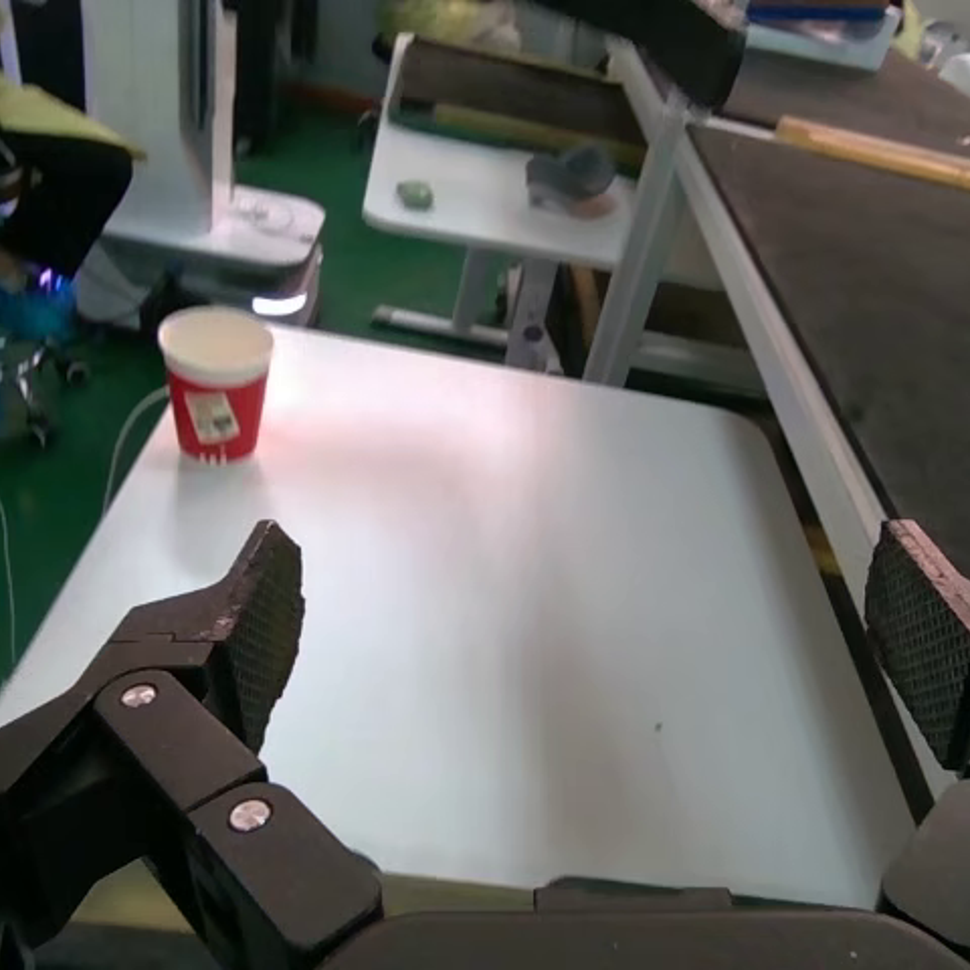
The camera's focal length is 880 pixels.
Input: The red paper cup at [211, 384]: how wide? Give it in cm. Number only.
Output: 7.2
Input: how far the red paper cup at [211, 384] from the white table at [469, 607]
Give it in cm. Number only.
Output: 25.2
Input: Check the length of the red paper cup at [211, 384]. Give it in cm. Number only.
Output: 12.0
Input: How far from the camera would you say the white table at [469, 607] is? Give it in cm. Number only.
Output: 65.3
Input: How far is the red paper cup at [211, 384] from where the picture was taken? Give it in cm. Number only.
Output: 65.1
